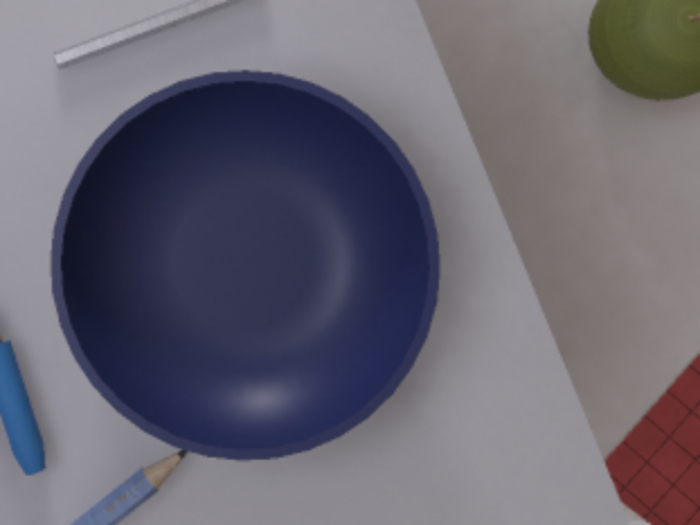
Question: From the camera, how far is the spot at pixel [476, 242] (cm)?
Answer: 33.5 centimeters

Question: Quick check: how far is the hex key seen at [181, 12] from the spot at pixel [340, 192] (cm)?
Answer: 7.3 centimeters

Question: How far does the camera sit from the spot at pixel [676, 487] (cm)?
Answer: 155.2 centimeters

